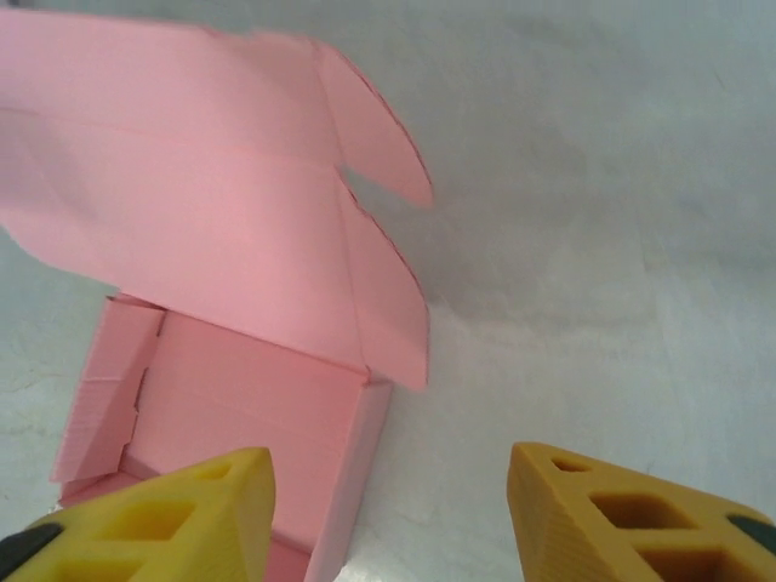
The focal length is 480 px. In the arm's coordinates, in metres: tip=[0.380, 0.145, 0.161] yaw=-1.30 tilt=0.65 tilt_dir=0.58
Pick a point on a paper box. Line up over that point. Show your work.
Paper box: pixel (176, 154)
Spot straight below the gripper: (456, 407)
Offset right in the image ≈ -0.076 m
Offset up in the image ≈ 0.089 m
Image right, in the arm's axes = (cos(yaw), sin(yaw)) = (cos(-1.30), sin(-1.30)) = (0.267, -0.964)
Image up, in the arm's axes = (-sin(yaw), cos(yaw)) = (0.964, 0.267)
Move = offset right * image right + offset up * image up = -0.076 * (0.267, -0.964) + 0.089 * (0.964, 0.267) = (0.066, 0.097) m
New position = tip + move = (0.380, 0.145) + (0.066, 0.097) = (0.446, 0.242) m
Distance to move = sqrt(0.066^2 + 0.097^2) = 0.117 m
Lined up to begin with (within 0.02 m)? 0.117 >= 0.02, so no
